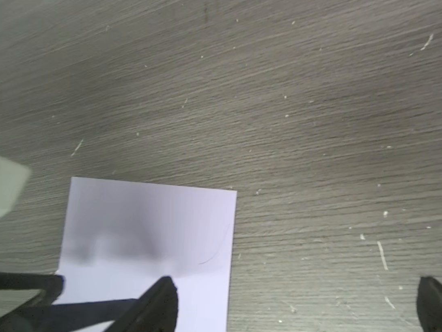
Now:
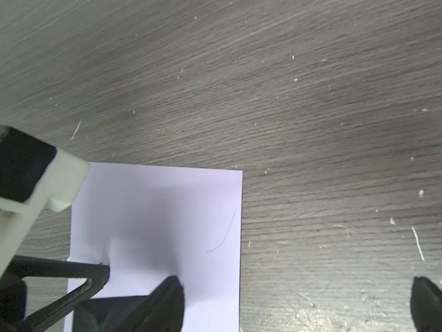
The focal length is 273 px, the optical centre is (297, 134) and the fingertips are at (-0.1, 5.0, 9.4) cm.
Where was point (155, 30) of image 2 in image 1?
[164, 63]
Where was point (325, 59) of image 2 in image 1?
[312, 101]
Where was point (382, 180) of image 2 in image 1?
[355, 202]
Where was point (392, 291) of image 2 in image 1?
[361, 296]
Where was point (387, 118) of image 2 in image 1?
[360, 151]
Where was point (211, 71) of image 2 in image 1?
[213, 103]
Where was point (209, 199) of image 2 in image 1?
[204, 215]
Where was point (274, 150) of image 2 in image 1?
[266, 174]
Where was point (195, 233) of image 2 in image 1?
[189, 246]
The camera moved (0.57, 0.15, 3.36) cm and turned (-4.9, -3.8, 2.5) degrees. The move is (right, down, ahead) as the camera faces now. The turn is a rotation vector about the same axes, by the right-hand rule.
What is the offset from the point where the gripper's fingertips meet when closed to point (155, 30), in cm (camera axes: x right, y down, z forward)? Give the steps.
Match in image 1: (164, 63)
Lens distortion: small
Without the rotation = (164, 63) rotated by (4.9, 3.8, -2.5) degrees = (179, 46)
Shift in x = 179 - 155 = 24 px
Pixels from centre = 179 - 297 = -118 px
Depth = (focal length * move right - pixels from centre * move ahead) / shift = (273 * 0.57 - (-118) * 3.36) / 24 = (155.61 - (-396.48)) / 24 = 552.09 / 24 = 23.0 cm
Right of the camera ≈ -12.0 cm
Down from the camera ≈ -8.3 cm
From the fingertips = (right, down, depth) - fingertips = (-12.0, -8.3, 23.0) - (-0.1, 5.0, 9.4) = (-11.9, -13.3, 13.6) cm
Is that point where the fingertips would close? no
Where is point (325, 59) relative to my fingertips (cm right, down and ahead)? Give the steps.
Match in image 1: (312, 101)
Lens distortion: small, but non-square pixels can throw off triangulation
Estimated depth ≈ 16.9 cm
Right of the camera ≈ 1.7 cm
Down from the camera ≈ -4.3 cm
From the fingertips = (right, down, depth) - fingertips = (1.7, -4.3, 16.9) - (-0.1, 5.0, 9.4) = (1.8, -9.3, 7.5) cm
Is that point where the fingertips would close? no
